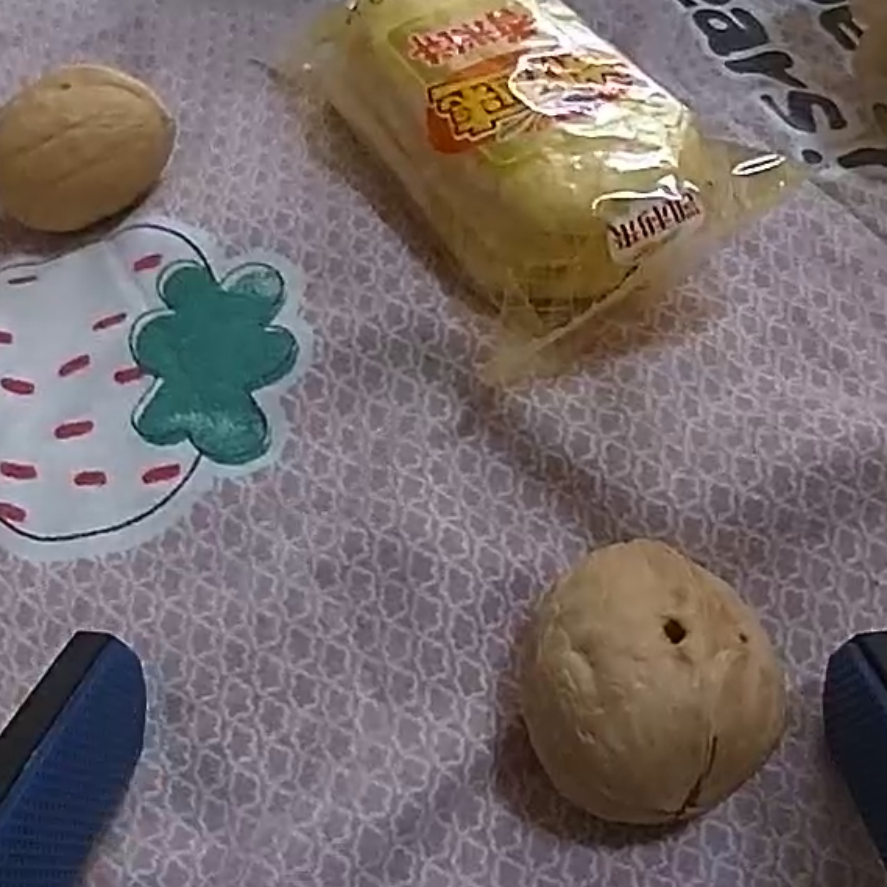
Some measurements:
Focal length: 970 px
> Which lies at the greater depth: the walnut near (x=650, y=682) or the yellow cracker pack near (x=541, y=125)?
yellow cracker pack
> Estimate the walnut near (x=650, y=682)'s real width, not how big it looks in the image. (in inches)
1.3
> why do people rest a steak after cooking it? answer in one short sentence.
resting helps the meat hold on to its juices when it's cut.
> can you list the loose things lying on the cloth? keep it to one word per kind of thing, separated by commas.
walnuts, snack
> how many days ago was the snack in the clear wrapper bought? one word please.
unknown
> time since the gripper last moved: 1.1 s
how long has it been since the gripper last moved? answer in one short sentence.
it's been 1.1 s since the gripper last moved.
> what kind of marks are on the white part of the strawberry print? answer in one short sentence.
it has short red dashes scattered over it.
